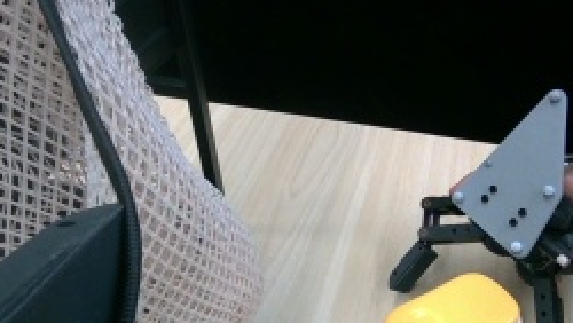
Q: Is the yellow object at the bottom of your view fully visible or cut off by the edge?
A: Cut off by the bottom edge
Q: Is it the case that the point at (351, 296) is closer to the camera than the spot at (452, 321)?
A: No
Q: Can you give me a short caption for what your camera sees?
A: Mesh netting beside a robotic gripper and a yellow object
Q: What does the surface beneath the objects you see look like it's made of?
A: It looks like pale wood or a wood-grain laminate.
